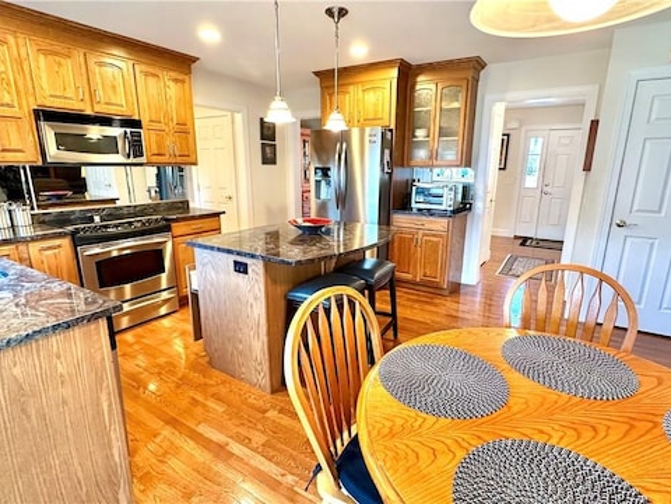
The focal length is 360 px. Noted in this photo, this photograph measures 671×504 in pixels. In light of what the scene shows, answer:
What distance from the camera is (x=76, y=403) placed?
3.93ft

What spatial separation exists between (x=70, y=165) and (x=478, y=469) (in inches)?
139

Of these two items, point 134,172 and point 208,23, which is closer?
point 208,23

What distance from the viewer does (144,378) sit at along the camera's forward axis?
2353 mm

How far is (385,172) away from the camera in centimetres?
387

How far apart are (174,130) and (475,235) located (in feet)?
11.2

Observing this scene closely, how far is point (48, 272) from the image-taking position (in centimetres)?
265

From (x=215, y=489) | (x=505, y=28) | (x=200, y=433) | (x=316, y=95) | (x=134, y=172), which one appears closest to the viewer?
(x=505, y=28)

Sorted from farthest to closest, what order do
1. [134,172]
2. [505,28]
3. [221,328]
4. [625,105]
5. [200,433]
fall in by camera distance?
[134,172]
[625,105]
[221,328]
[200,433]
[505,28]

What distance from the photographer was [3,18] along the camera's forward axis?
2.51m

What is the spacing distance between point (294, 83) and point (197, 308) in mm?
3127

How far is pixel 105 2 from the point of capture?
2432mm

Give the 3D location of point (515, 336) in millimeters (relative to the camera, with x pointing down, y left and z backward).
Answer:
(324, -690, -1360)

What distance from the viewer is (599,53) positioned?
3.16 m

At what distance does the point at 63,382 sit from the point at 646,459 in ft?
5.25

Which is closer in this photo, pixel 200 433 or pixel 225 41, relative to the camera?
pixel 200 433

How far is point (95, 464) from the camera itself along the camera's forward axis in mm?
1277

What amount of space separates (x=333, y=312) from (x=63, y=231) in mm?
2530

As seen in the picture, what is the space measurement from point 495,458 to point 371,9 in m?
2.68

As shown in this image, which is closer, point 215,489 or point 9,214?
point 215,489

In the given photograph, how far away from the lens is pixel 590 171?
301 centimetres

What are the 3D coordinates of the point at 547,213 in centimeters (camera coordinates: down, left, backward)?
(-70, -386, -644)

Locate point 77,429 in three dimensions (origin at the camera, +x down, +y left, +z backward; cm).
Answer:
(59, 86, -121)
